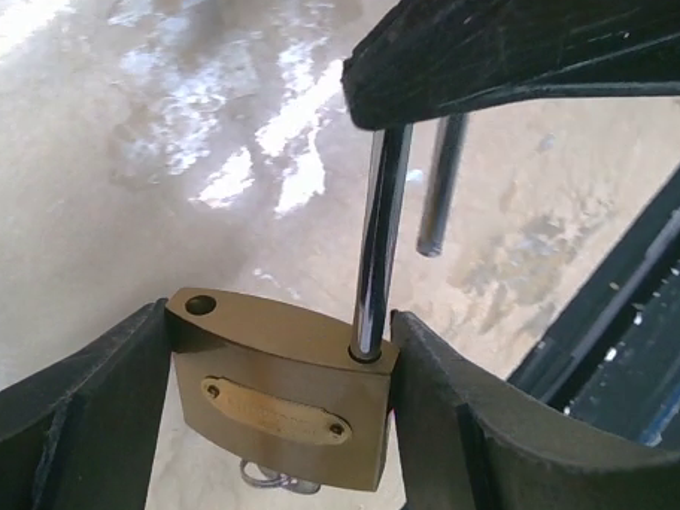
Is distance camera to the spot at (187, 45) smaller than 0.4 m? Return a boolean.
true
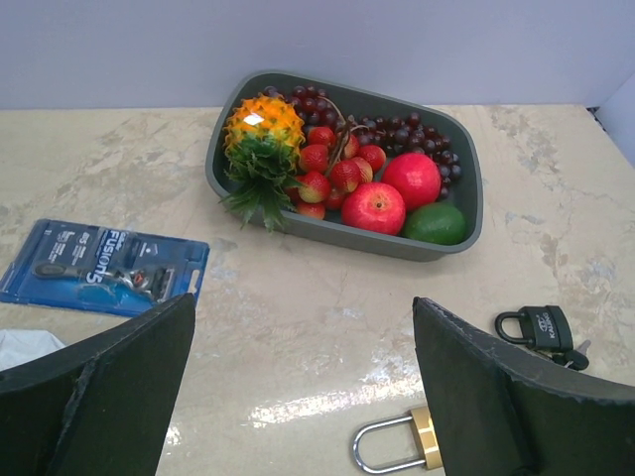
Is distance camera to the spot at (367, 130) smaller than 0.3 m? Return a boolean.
false
